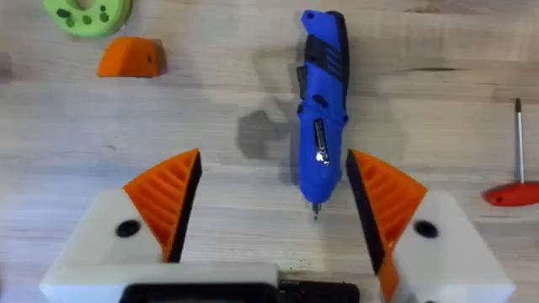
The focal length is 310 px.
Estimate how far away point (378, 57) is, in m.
0.341
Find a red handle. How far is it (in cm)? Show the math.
Location: (517, 194)
Edge pixels: (510, 185), (512, 206)
Span in the image = sqrt((512 - 510)^2 + (206 - 185)^2) = 21 px
Actual span: about 2.5 cm
Depth = focal length * actual span / span in the image = 310 * 2.5 / 21 = 36.9 cm
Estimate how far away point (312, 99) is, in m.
0.317
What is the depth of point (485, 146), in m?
0.359
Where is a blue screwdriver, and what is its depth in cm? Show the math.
Location: (324, 70)
Edge pixels: (297, 114), (346, 114)
Span in the image = 346 - 297 = 49 px
Actual span: about 5.1 cm
Depth = focal length * actual span / span in the image = 310 * 5.1 / 49 = 32.3 cm
